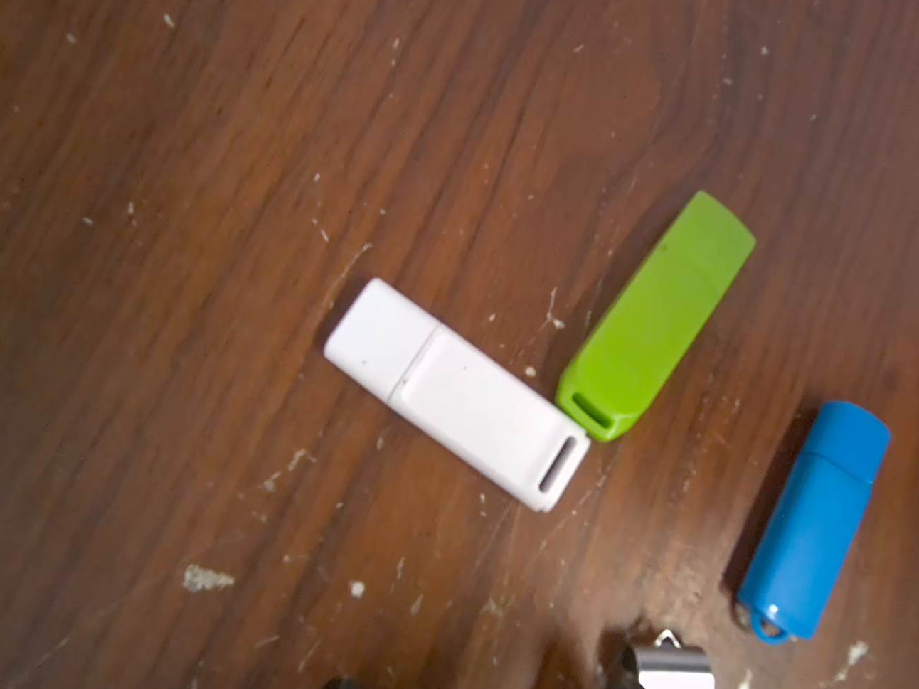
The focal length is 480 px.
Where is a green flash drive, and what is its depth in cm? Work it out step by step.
Pixel: (653, 319)
Opposite edges: (580, 426), (731, 212)
Size in the image = sqrt((731 - 580)**2 + (426 - 212)**2) = 262 px
Actual size ~ 6.0 cm
Distance = focal length * actual size / size in the image = 480 * 6.0 / 262 = 11.0 cm
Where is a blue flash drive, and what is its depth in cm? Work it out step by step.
Pixel: (814, 519)
Opposite edges: (764, 641), (861, 408)
Size in the image = sqrt((861 - 764)**2 + (641 - 408)**2) = 252 px
Actual size ~ 5.7 cm
Distance = focal length * actual size / size in the image = 480 * 5.7 / 252 = 10.9 cm
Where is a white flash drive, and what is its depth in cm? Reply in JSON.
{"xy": [460, 394], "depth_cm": 9.8}
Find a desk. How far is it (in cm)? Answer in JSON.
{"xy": [99, 252], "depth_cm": 9.8}
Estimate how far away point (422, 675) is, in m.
0.10
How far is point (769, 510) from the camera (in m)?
0.12
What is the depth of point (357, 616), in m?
0.10
